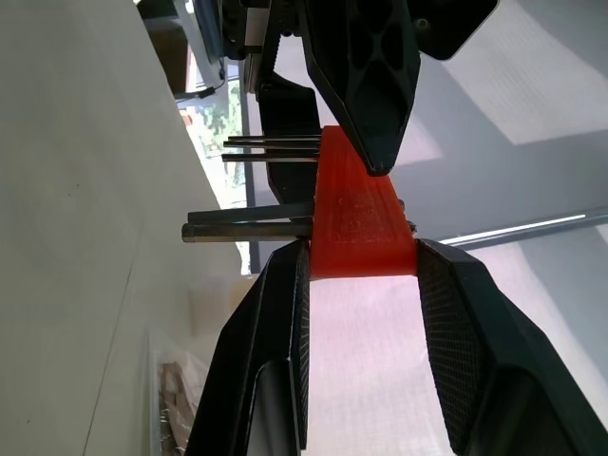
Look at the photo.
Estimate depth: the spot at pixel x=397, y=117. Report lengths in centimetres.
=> Its depth is about 9.5 cm.
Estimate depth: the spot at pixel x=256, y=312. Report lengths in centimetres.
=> Its depth is about 7.0 cm.
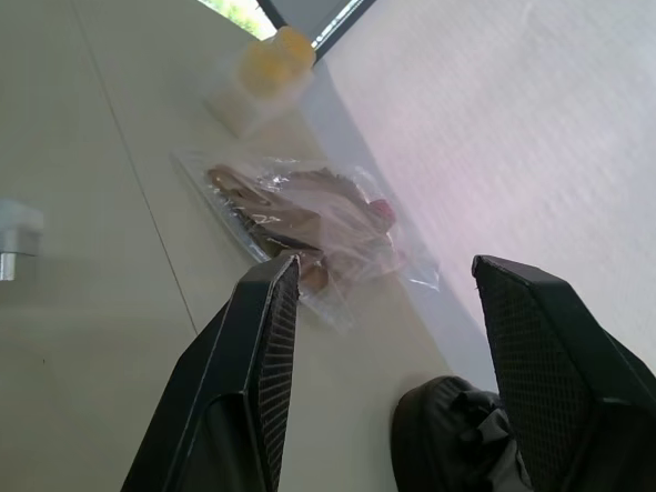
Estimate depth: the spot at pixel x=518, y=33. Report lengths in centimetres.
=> Its depth is about 74.0 cm.
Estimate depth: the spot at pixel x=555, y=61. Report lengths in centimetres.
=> Its depth is about 70.9 cm.
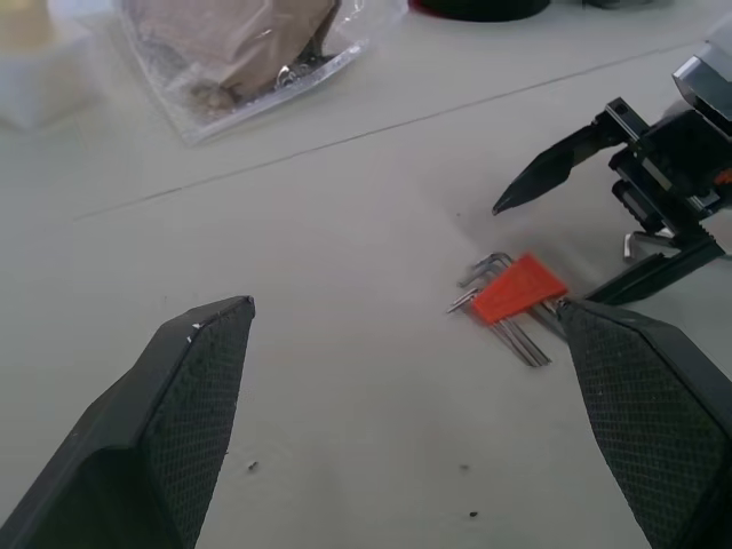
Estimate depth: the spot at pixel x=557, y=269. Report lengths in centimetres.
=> Its depth is about 24.2 cm.
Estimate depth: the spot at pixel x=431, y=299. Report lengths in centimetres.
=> Its depth is about 23.0 cm.
